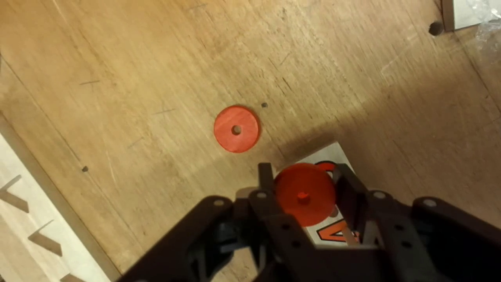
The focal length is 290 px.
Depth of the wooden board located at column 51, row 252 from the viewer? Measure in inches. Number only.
10.3
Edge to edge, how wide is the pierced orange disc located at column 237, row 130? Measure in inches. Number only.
1.4
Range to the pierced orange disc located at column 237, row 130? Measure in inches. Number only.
9.0
